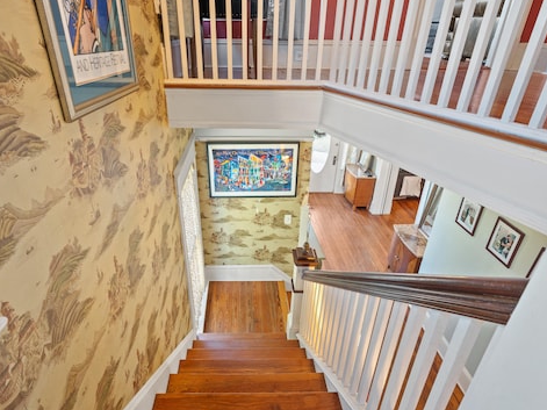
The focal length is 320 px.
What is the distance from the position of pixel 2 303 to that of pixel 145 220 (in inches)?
40.7

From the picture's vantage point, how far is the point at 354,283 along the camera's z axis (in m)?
1.37

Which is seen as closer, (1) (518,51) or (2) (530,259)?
(2) (530,259)

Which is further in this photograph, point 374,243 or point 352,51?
point 374,243

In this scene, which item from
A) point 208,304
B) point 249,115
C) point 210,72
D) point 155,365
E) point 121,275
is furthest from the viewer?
point 208,304

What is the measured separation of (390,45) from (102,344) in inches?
70.7

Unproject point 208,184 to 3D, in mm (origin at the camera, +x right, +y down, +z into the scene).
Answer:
(-871, -270, 4166)

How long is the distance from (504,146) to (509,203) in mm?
195

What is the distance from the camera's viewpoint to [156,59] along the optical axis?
6.12 feet

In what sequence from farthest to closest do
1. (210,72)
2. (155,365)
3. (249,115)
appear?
(210,72) > (249,115) > (155,365)

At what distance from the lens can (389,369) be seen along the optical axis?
49.8 inches

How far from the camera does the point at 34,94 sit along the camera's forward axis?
2.45ft

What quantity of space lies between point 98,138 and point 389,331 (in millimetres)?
1227

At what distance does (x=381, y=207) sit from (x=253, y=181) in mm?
3472

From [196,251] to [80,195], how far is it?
298 cm

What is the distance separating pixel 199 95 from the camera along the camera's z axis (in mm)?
2100

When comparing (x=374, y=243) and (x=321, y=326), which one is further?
(x=374, y=243)

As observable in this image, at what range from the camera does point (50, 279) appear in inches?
31.9

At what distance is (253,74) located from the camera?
2720mm

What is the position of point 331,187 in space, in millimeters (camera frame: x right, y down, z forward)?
(1280, -382, 7363)

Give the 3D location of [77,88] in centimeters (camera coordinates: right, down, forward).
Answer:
(-59, -35, 93)

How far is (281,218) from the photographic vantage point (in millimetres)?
4512

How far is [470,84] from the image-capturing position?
124cm
